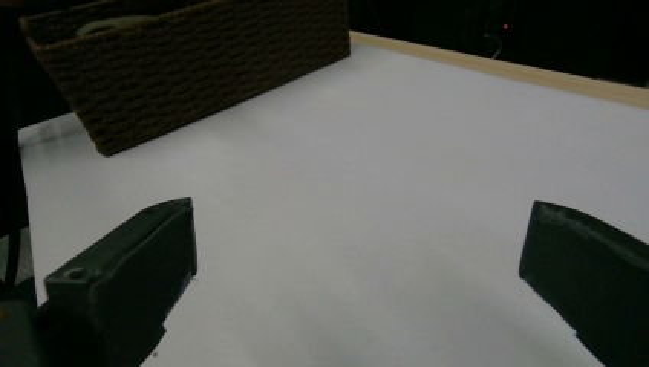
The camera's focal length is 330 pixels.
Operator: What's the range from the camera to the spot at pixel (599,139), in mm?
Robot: approx. 288 millimetres
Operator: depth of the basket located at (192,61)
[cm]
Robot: approx. 38.5 centimetres
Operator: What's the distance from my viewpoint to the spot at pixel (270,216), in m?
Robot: approx. 0.273 metres
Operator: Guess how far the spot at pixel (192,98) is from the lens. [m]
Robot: approx. 0.402 metres
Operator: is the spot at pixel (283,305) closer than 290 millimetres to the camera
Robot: yes
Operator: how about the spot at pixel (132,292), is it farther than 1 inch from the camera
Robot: yes
